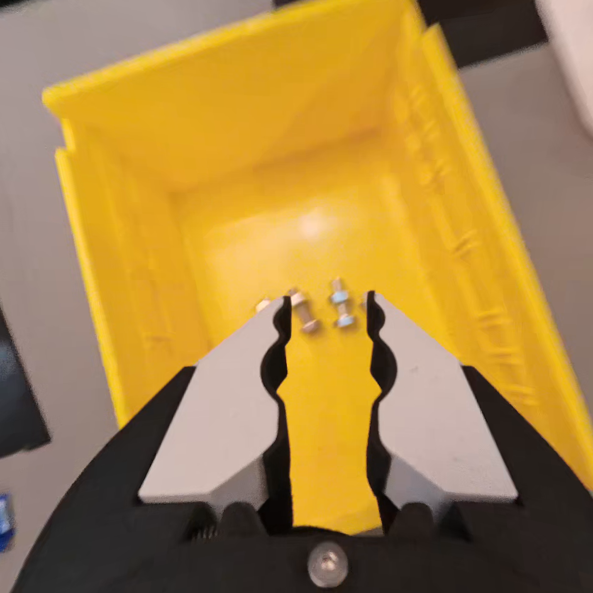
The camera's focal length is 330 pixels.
### Which one is less deep in the scene, the surface at [201, 215] or the surface at [328, 582]?
The surface at [328, 582]

### which is nearer, the surface at [220, 215] or the surface at [348, 519]
The surface at [348, 519]

### Could you estimate how far the surface at [145, 96] is from the camera, in cm?
22.3 cm

### How far off is the surface at [506, 69] from whoever took this picture, in cm?
28.4 cm

### how far between the surface at [506, 69] and the surface at [328, 582]
(in cm)
37.3 cm

### Let me know the depth of the surface at [465, 306]. (in cm)
20.8 cm

### Judging from the image, how far is the surface at [348, 519] from the surface at [465, 306], in cm?
18.1 cm

